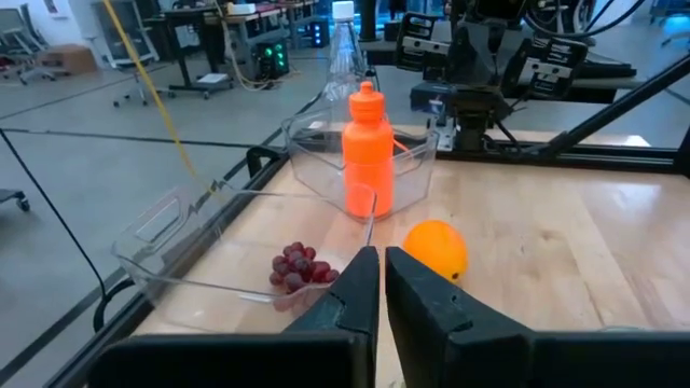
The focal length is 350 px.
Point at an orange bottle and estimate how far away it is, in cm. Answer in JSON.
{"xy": [368, 133], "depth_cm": 46.1}
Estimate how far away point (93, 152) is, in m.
2.864
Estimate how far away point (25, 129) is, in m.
3.398
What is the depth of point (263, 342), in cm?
3.5
